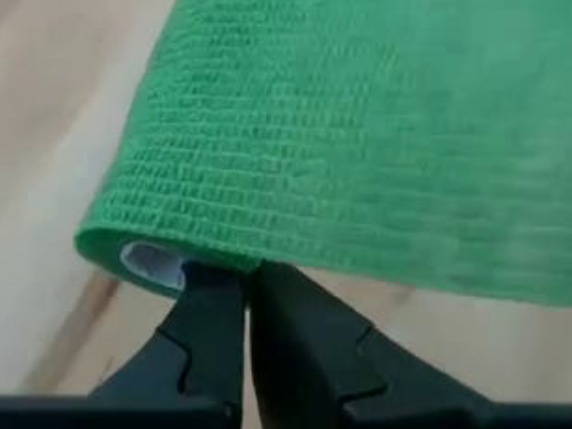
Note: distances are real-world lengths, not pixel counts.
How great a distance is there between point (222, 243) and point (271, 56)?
37 millimetres

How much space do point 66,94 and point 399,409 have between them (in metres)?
0.185

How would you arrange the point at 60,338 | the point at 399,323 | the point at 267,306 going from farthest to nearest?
the point at 399,323 > the point at 60,338 > the point at 267,306

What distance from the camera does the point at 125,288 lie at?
198 millimetres

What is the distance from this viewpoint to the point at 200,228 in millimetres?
97

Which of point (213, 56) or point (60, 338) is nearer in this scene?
point (213, 56)

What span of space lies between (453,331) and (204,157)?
171 millimetres

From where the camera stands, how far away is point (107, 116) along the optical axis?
0.213 metres

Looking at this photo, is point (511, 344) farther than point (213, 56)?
Yes

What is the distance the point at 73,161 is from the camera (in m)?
0.203

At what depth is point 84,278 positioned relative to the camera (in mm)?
193

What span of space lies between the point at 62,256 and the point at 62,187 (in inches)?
0.96

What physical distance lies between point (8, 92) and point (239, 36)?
0.412ft

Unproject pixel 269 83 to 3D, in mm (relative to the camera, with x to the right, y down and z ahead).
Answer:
(-3, -24, 109)

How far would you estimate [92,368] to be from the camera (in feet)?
0.611

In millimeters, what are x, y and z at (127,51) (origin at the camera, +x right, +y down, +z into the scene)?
(-61, -63, 224)

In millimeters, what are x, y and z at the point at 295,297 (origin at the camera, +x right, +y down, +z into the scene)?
(1, 11, 86)

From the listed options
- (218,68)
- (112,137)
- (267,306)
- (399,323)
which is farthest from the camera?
(399,323)

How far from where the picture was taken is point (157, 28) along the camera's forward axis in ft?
0.764

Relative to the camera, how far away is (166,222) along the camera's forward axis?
9.7 cm

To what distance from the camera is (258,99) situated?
0.107m

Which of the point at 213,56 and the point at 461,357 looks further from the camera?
the point at 461,357
